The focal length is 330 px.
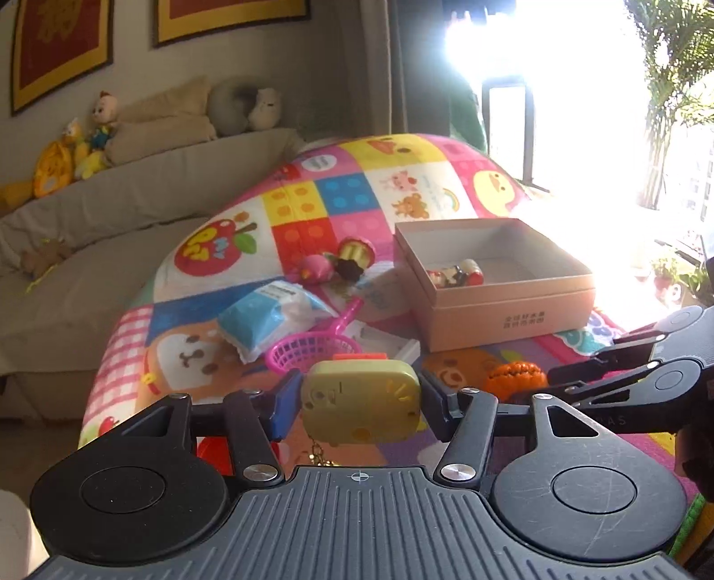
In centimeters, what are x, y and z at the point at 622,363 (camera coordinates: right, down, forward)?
(21.0, 5.8, 19.9)

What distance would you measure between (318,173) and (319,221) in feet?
0.42

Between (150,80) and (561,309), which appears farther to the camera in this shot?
(150,80)

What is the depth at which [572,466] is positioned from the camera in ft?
0.18

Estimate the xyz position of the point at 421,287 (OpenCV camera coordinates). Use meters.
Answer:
(0.064, -0.003, 0.328)

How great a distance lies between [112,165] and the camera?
1004 millimetres

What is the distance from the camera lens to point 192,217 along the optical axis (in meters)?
1.15

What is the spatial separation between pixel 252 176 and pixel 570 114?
92.26 inches

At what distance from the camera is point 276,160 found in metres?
1.16

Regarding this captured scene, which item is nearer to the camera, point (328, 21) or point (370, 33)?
point (370, 33)

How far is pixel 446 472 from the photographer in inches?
2.42

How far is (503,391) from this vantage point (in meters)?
0.23

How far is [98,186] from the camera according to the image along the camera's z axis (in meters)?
1.00

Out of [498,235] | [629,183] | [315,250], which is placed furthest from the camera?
[629,183]

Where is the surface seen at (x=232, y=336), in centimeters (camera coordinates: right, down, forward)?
(-12.2, 4.6, 31.1)

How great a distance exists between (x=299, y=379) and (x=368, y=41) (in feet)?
3.35

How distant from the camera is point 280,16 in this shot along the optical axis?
1058 millimetres

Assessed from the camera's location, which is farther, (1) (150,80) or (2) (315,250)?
(1) (150,80)

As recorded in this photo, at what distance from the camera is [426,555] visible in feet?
0.13

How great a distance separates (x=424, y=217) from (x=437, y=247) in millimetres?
154

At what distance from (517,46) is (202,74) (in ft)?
8.24

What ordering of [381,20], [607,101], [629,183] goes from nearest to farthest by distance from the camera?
[381,20] < [629,183] < [607,101]

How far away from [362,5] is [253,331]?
1.00 meters
